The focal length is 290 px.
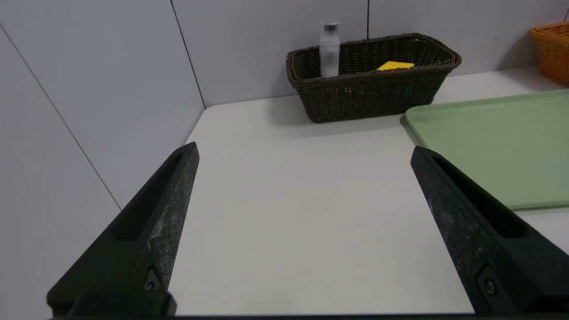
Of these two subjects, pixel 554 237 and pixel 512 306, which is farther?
pixel 554 237

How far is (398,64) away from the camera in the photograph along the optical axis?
1.846 feet

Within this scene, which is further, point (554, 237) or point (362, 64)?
point (362, 64)

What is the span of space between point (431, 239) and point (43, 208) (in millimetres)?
387

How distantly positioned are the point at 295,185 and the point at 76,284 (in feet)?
1.191

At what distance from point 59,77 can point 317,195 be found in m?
0.322

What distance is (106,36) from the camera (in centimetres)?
36.4

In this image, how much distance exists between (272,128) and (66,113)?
34.6cm

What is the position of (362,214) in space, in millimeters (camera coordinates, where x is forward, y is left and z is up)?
(353, -97, -65)

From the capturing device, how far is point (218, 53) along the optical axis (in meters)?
0.648

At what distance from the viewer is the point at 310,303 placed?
10.71 inches

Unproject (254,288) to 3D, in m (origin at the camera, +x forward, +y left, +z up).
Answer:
(0.294, 0.030, -0.130)

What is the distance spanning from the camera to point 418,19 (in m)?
0.601

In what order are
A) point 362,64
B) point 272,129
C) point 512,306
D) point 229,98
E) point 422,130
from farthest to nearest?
point 229,98 > point 362,64 > point 272,129 > point 422,130 > point 512,306

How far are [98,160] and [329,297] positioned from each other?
29.9cm

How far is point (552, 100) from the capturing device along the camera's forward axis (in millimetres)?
499

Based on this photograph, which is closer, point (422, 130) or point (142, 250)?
point (142, 250)

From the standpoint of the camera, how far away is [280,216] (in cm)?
37.2

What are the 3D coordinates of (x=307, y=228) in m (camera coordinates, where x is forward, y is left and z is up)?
(0.349, -0.029, -0.080)

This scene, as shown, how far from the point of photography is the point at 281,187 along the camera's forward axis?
16.56 inches

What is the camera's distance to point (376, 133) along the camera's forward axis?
1.651 ft

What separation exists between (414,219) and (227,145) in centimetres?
35.0

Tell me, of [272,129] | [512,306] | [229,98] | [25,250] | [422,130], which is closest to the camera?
[512,306]
